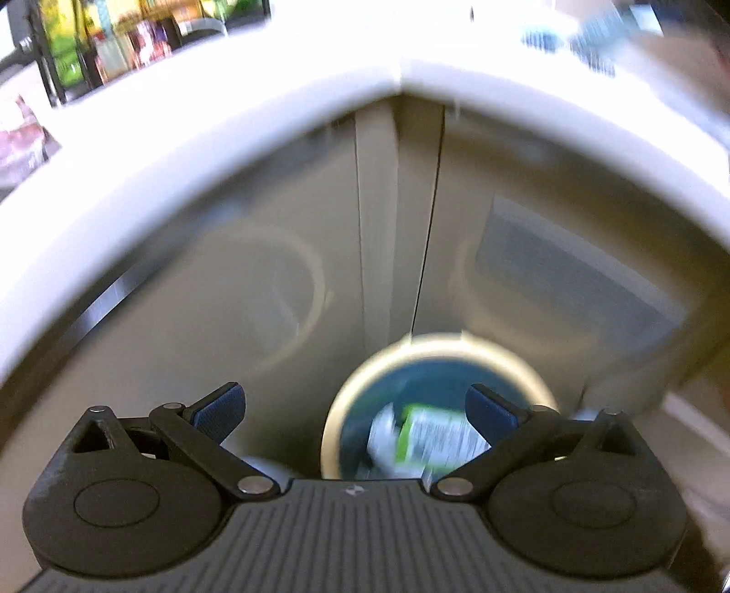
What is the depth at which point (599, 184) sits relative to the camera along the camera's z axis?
231 mm

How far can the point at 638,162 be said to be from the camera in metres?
0.172

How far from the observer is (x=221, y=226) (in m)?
0.209

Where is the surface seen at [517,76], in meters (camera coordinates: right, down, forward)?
(0.112, -0.170, 0.189)

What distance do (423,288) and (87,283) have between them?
43.7cm

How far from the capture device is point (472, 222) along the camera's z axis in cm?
36.6

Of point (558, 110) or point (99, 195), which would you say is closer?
point (99, 195)

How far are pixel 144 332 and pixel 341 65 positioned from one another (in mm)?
222

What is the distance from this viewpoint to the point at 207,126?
146 mm

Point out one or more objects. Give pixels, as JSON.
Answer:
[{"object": "green-and-white printed carton", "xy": [434, 434]}]

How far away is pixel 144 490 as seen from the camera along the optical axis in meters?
0.050

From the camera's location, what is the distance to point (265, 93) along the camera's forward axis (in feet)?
0.532

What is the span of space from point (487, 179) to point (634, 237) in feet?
0.519

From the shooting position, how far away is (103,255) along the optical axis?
13.2cm

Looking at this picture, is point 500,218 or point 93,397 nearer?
point 93,397

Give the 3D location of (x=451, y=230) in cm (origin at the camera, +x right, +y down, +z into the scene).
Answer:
(10.6, -9.5, 39.6)

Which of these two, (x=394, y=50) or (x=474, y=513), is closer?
(x=474, y=513)

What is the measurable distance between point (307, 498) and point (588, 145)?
277 millimetres
